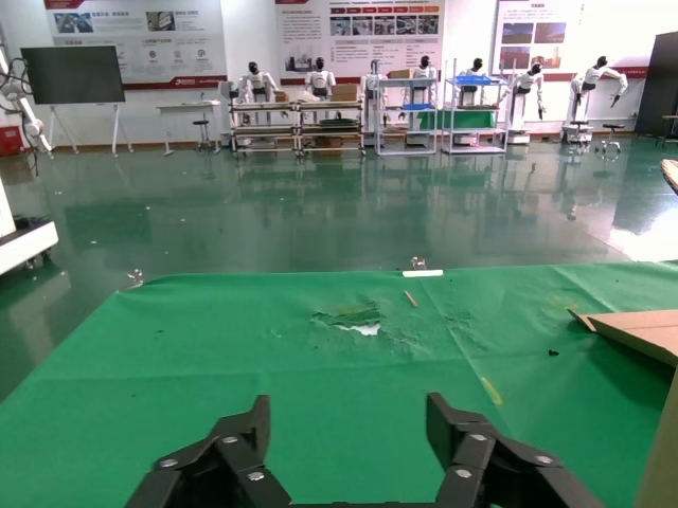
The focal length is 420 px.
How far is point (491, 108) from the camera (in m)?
5.059
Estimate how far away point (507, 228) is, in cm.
286.0
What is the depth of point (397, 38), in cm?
537.3
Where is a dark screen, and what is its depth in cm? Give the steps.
Pixel: (73, 74)
Opposite edges: (28, 76), (120, 74)
Span in pixels = sqrt((120 - 28)^2 + (76 - 74)^2) = 92 px
Physical span: about 108.8 cm
Depth = focal length * physical span / span in pixels = 420 * 108.8 / 92 = 496.7 cm
